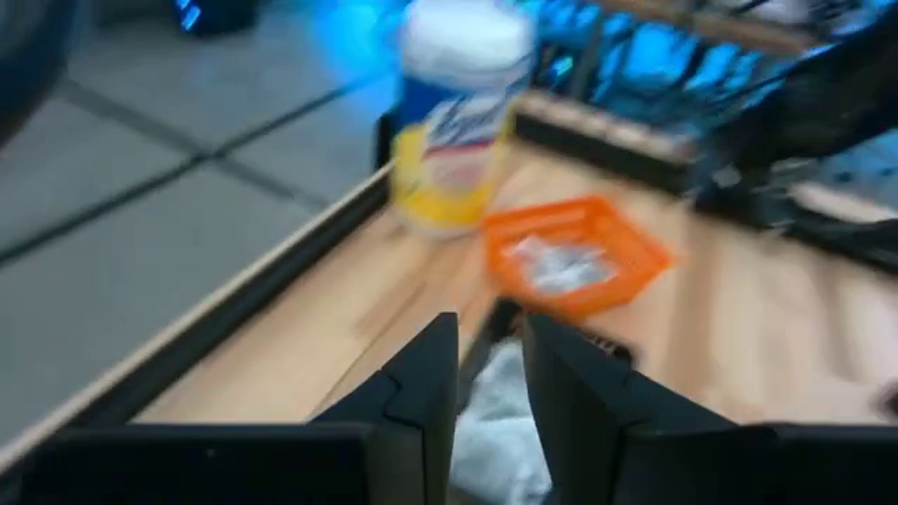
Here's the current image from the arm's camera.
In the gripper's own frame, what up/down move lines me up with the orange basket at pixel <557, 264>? down by 108 millimetres
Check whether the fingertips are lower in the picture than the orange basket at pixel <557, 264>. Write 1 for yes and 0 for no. 1
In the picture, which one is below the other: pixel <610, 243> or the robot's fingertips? the robot's fingertips
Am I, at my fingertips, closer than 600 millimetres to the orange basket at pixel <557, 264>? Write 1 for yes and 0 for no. 1
